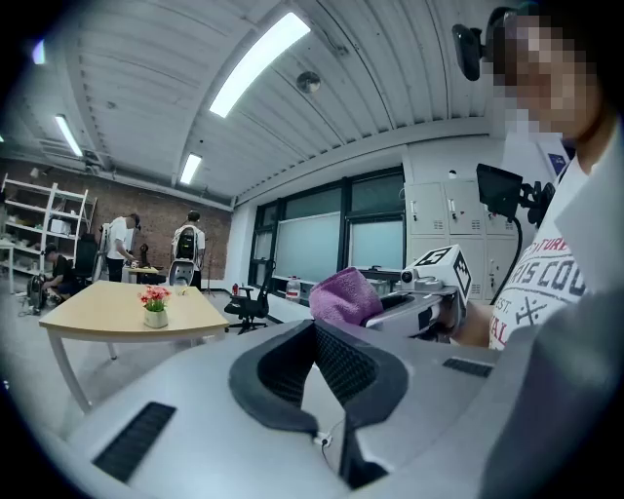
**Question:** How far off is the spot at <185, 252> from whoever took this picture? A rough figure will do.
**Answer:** Maybe 1.60 m.

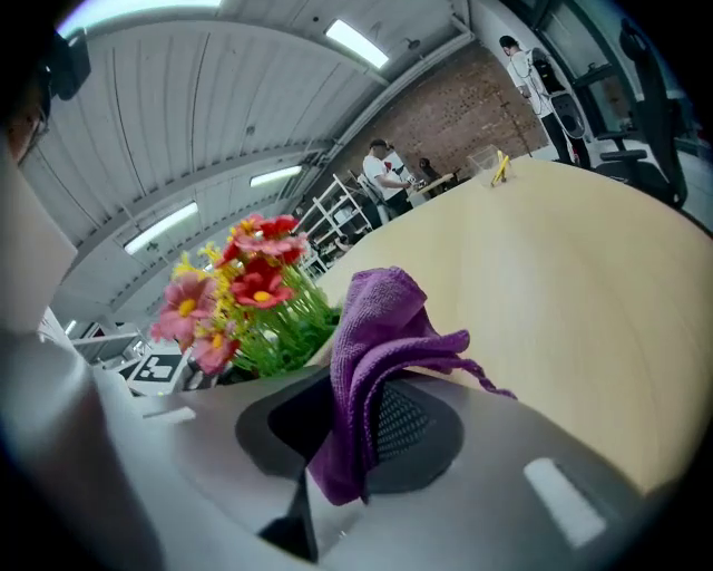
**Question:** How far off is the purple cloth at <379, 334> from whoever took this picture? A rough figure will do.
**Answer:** Maybe 0.10 m.

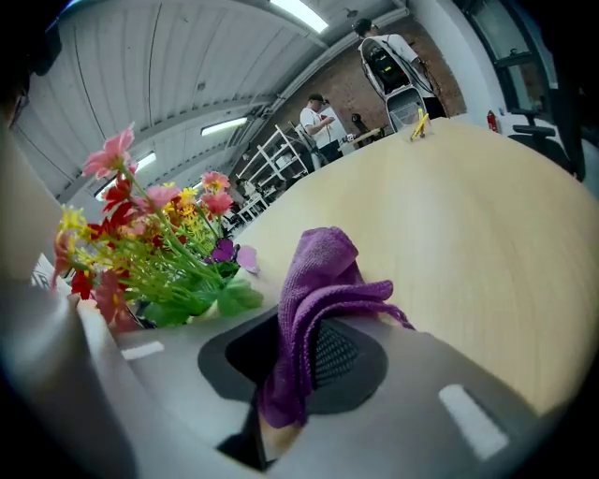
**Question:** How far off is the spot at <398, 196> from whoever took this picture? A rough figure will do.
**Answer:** Maybe 0.21 m.

